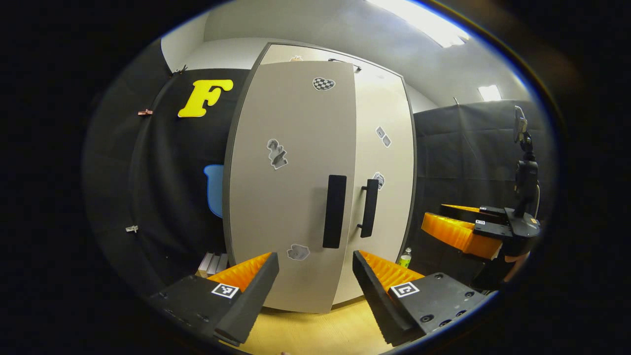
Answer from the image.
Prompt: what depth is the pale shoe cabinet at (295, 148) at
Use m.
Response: roughly 0.320 metres

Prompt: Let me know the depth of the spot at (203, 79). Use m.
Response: roughly 0.632 metres

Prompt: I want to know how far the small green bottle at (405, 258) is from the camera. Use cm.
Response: roughly 67.9 centimetres

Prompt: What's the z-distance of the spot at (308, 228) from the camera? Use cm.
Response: roughly 32.0 centimetres

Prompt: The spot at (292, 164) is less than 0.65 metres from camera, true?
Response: yes

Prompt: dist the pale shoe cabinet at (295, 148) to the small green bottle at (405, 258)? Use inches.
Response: roughly 34.5 inches

